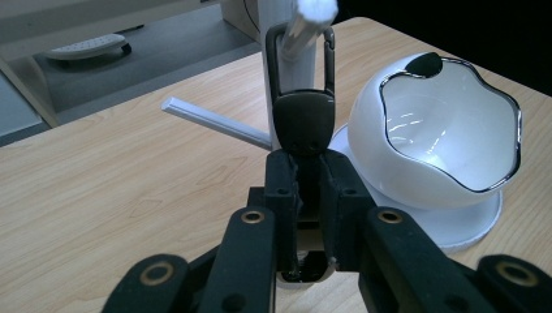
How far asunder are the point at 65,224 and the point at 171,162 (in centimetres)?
11.1

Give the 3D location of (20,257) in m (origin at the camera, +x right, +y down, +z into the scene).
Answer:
(-0.222, 0.087, 0.243)

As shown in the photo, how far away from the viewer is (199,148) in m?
0.323

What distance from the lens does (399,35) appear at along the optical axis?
501mm

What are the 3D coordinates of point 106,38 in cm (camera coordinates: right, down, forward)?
(-93.0, -64.6, 153.3)

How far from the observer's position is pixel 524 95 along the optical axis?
1.235 ft

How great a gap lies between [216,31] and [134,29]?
54.8 centimetres

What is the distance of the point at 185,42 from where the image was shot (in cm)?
168.1

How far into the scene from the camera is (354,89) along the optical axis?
0.398 m

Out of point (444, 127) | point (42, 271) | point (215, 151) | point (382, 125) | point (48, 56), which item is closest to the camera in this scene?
point (382, 125)

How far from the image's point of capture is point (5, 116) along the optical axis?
1099mm

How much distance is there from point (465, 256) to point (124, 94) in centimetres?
147.9

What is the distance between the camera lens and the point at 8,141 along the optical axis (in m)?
1.145

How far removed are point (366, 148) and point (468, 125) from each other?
114mm

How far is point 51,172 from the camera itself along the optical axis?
11.99 inches

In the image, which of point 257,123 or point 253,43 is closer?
point 257,123

